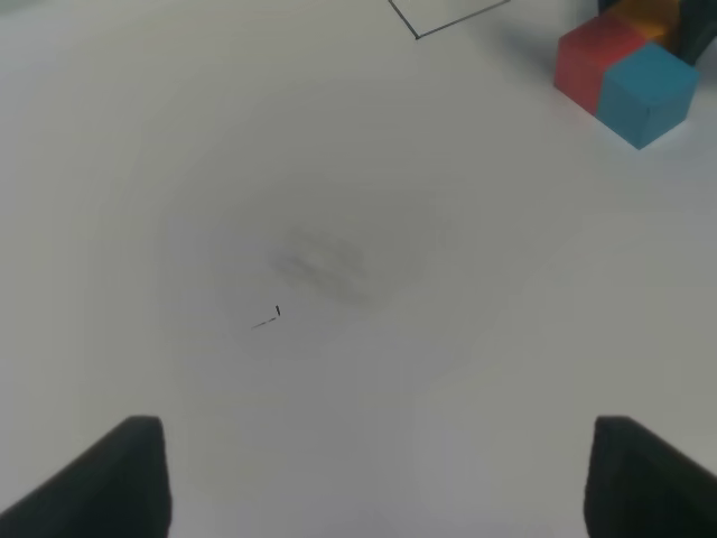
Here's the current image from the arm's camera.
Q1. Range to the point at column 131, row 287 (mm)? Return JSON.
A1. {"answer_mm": 399}

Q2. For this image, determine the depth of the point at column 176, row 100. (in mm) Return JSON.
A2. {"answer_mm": 478}

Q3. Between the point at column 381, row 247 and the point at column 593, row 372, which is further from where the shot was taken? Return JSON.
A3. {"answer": "point at column 381, row 247"}

